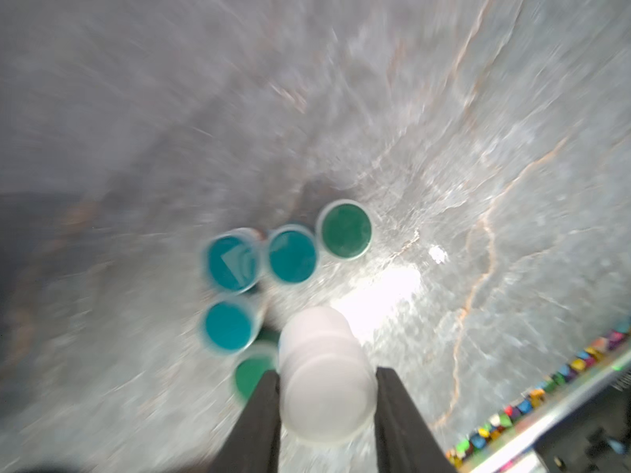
Pixel x=436, y=165 sits eighteen centimetres from the camera.
A straight line from pixel x=615, y=85 to pixel x=204, y=296 would be thirty-one centimetres long.
The camera sees pixel x=137, y=417 at a depth of nineteen centimetres.
The white-lidded paint can @ x=325, y=392 and pixel x=204, y=296 differ in depth, and the closer of them is the white-lidded paint can @ x=325, y=392.
From the lens, pixel x=237, y=440 is about seven centimetres away.
Looking through the camera, pixel x=615, y=85 is about seventeen centimetres away.
The range from the camera to pixel x=575, y=319 is twenty centimetres.
